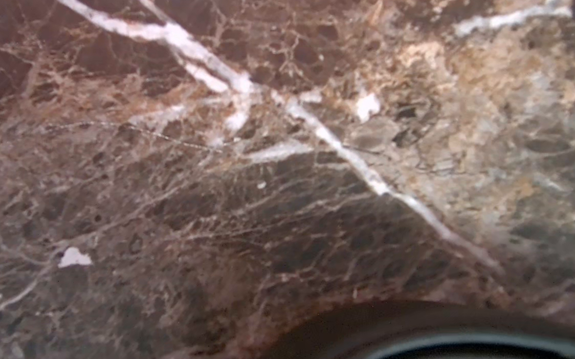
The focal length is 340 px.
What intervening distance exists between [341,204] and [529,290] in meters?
0.054

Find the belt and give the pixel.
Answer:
[285,356]

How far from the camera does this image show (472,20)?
0.374 feet

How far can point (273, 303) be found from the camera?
90 millimetres

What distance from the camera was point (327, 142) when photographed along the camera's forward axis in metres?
0.102

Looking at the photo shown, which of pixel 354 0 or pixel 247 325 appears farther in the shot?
pixel 354 0

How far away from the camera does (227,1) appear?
10.7cm

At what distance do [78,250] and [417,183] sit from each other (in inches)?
3.76

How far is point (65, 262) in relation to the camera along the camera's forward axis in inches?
3.37

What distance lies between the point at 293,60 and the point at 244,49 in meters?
0.015

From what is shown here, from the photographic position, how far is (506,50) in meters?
0.113

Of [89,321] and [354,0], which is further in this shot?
[354,0]

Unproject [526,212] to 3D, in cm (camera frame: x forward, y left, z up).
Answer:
(10.5, -6.4, -0.9)

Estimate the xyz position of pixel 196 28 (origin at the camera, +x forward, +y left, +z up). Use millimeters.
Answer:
(104, 28, 43)

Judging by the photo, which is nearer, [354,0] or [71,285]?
[71,285]

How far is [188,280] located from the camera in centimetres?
8.8

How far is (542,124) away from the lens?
0.362ft

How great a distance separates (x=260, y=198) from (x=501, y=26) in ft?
0.282
